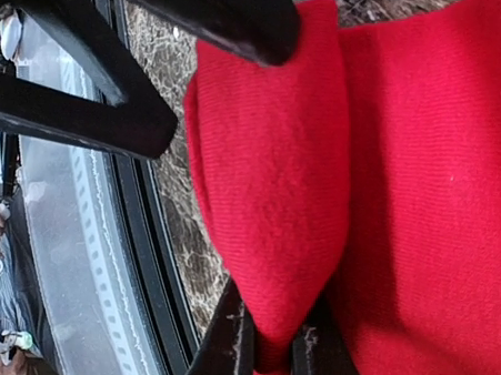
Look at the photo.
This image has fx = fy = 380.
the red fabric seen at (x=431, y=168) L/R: right
